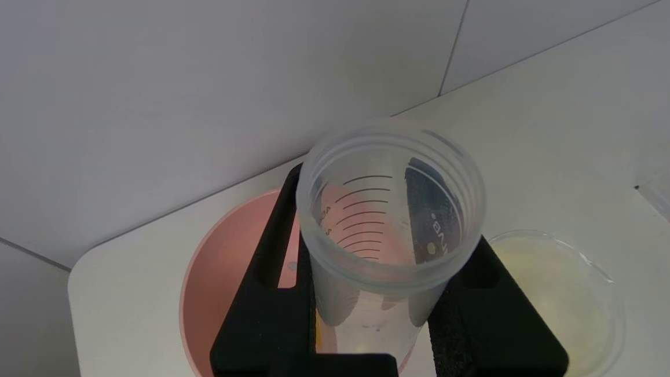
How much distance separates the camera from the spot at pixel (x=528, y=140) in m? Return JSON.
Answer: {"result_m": 0.371}
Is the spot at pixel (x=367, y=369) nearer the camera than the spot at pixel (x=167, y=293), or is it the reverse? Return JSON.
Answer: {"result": "spot at pixel (x=367, y=369)"}
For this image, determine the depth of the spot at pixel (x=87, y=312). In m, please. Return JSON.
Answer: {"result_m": 0.303}
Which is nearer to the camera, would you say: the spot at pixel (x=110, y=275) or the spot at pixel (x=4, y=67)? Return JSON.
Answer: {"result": "spot at pixel (x=4, y=67)"}
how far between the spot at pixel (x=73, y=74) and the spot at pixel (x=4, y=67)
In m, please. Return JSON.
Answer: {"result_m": 0.029}
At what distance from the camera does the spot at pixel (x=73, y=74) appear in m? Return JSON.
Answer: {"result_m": 0.201}
